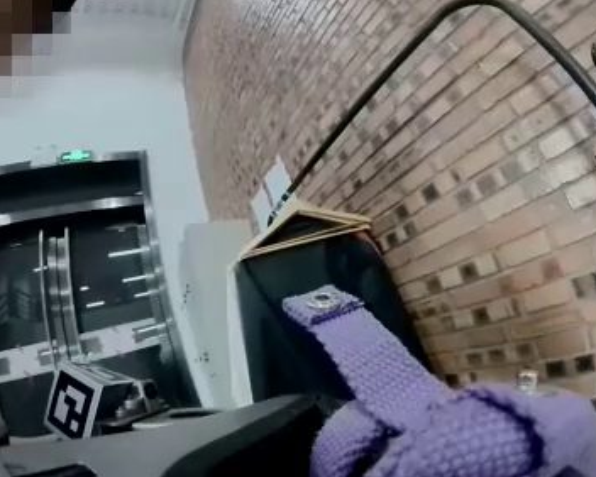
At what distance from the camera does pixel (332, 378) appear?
The camera is 64.3 centimeters from pixel (332, 378).
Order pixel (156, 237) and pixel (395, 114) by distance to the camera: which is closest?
The closer one is pixel (395, 114).
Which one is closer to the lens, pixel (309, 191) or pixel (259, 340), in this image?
It looks like pixel (259, 340) is nearer.
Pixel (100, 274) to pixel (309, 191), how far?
Best guess: 229.8 centimeters.
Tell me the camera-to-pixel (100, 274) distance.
Its depth is about 218.7 centimeters.
